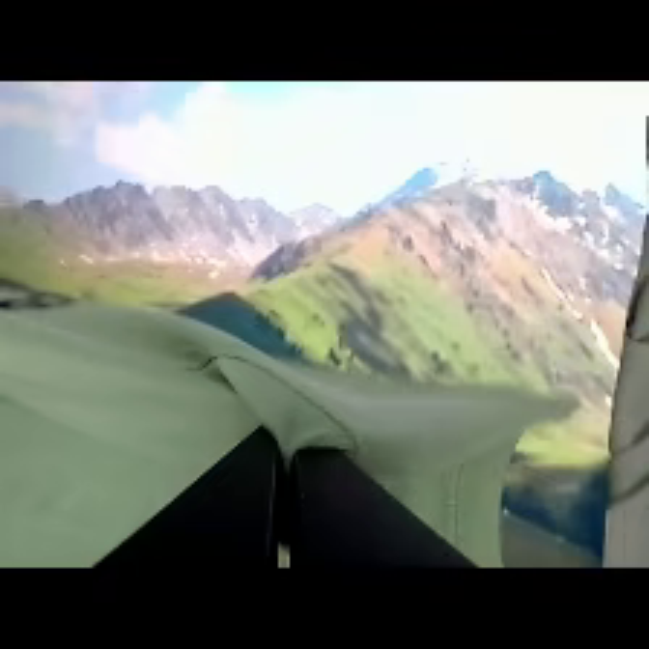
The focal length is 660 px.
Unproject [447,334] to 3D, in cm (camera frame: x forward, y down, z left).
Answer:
(38.0, -1.5, -9.5)

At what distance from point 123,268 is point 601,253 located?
285 mm

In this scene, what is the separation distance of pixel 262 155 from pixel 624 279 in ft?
0.705

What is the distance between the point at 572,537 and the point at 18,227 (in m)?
0.394

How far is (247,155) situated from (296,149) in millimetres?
31

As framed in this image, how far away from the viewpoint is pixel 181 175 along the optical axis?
41.4 cm

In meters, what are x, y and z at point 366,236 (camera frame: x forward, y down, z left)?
(0.387, -0.073, -0.049)

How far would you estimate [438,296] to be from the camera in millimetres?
379

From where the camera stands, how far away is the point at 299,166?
39.3cm

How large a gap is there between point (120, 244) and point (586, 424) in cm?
30.1

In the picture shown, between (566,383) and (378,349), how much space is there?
0.344 feet

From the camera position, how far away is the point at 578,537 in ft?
1.179

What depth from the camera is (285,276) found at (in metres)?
0.404

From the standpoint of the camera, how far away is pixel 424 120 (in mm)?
373

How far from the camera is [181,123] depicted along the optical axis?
1.347ft

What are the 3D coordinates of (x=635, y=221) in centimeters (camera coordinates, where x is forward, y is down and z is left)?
(35.1, -7.3, -18.6)

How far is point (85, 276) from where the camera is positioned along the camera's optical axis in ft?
1.449

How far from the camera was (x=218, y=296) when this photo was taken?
41.8cm
